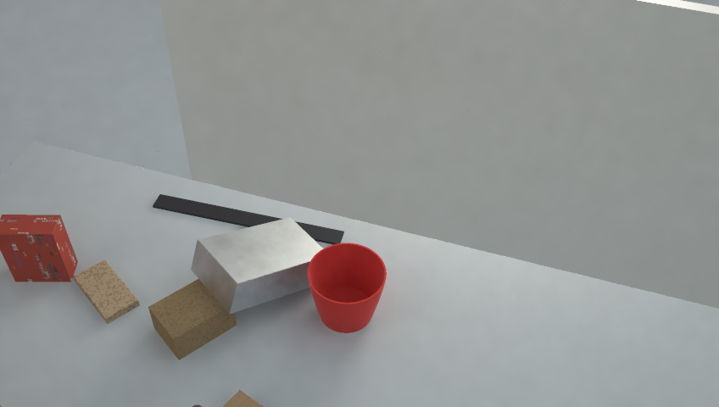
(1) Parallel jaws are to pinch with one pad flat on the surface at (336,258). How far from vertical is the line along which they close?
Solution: 81°
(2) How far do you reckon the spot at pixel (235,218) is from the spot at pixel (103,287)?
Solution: 6.5 inches
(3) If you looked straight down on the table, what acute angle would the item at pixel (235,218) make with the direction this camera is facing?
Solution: 78°
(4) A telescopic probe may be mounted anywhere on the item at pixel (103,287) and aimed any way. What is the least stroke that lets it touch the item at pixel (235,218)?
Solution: 3.8 inches
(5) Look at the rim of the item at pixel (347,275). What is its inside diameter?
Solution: 2.9 inches
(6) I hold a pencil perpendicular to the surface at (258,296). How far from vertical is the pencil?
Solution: 90°
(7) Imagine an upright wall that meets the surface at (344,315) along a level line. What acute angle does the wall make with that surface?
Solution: 10°
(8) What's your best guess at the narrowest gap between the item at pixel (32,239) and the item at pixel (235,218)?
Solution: 4.3 inches
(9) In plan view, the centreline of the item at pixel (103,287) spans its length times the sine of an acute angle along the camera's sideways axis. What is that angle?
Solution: 43°
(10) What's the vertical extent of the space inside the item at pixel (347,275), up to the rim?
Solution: 2.3 inches
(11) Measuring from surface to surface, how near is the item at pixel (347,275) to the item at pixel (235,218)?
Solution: 2.4 inches
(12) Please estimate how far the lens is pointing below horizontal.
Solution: 45°
